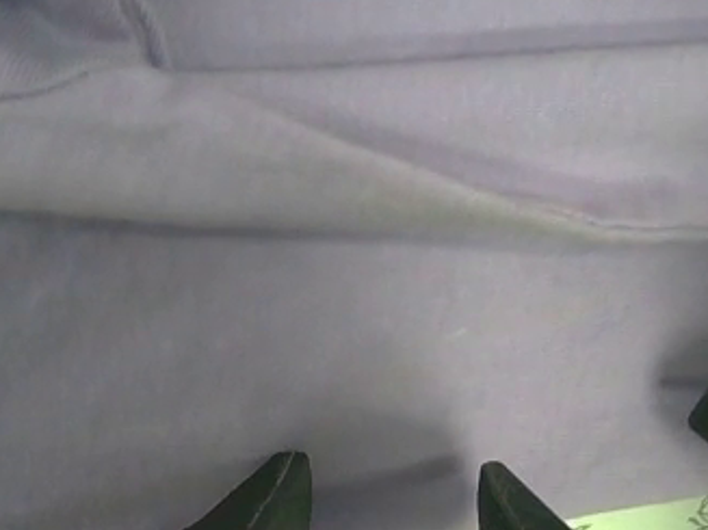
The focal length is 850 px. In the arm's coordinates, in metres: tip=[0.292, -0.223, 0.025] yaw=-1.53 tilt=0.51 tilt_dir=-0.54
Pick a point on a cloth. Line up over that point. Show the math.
Cloth: pixel (148, 169)
Where the gripper would land: (374, 453)
Offset right in the picture ≈ -0.034 m
Offset up in the picture ≈ 0.057 m
Picture right, in the arm's axes = (cos(yaw), sin(yaw)) = (cos(-1.53), sin(-1.53)) = (0.041, -0.999)
Picture up, in the arm's axes = (-sin(yaw), cos(yaw)) = (0.999, 0.041)
Move = offset right × picture right + offset up × picture up = -0.034 × (0.041, -0.999) + 0.057 × (0.999, 0.041) = (0.056, 0.036) m
New position = tip + move = (0.292, -0.223) + (0.056, 0.036) = (0.348, -0.187) m
Length of the move = √(0.056² + 0.036²) = 0.067 m
Lined up before the move (within 0.02 m)? 0.067 ≥ 0.02, so no
